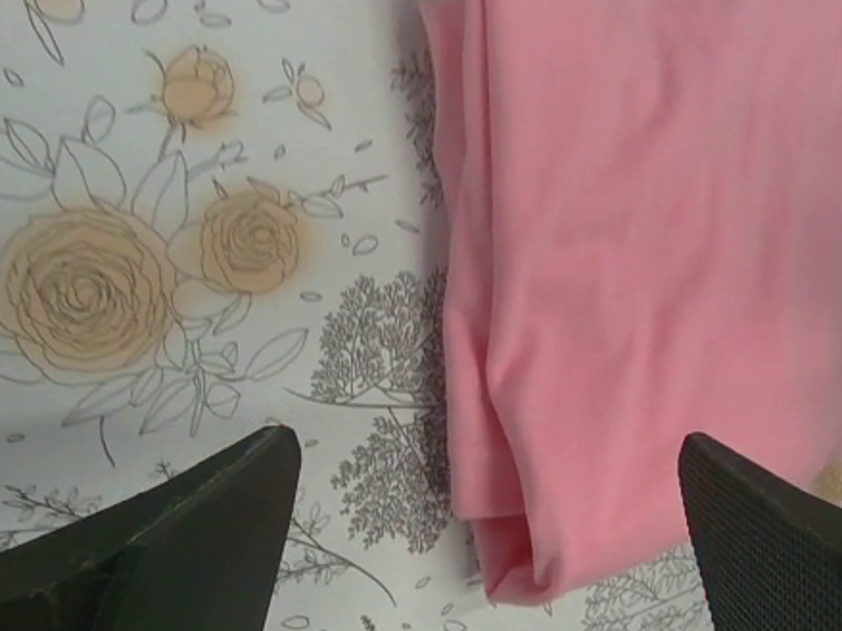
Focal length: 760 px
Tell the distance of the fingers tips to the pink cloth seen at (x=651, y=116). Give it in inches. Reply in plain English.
I estimate 5.6 inches.
